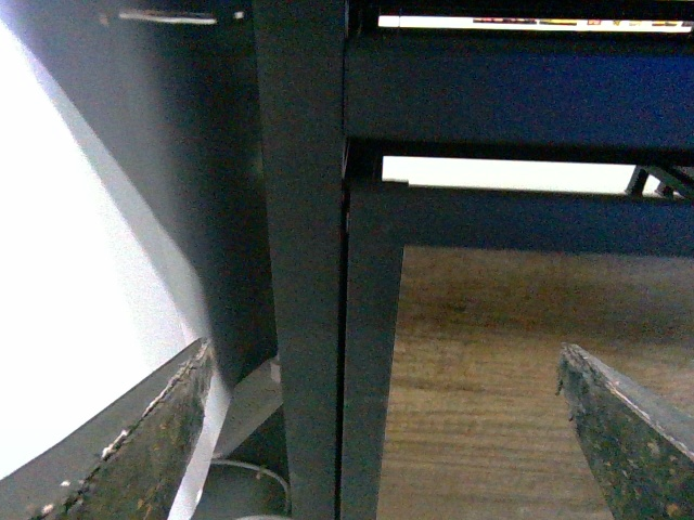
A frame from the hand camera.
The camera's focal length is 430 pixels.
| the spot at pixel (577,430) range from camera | 92 millimeters |
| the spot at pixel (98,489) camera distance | 62 millimeters |
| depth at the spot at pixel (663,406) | 76 millimeters |
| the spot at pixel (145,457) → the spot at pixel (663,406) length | 91 millimeters |
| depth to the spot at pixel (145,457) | 73 millimeters |
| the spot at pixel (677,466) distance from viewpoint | 69 millimeters |
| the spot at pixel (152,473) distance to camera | 76 millimeters |
